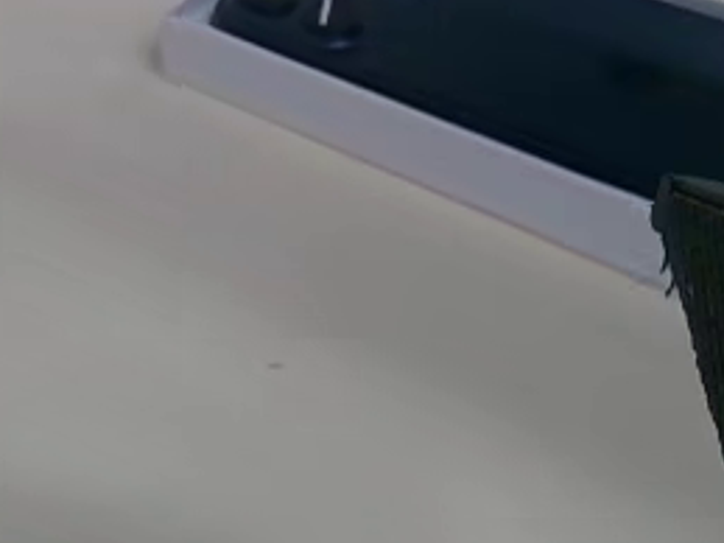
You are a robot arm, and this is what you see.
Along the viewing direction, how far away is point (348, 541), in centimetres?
19.1 cm
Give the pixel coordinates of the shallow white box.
(406, 138)
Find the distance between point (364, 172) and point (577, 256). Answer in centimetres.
5.0 cm
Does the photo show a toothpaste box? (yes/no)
no
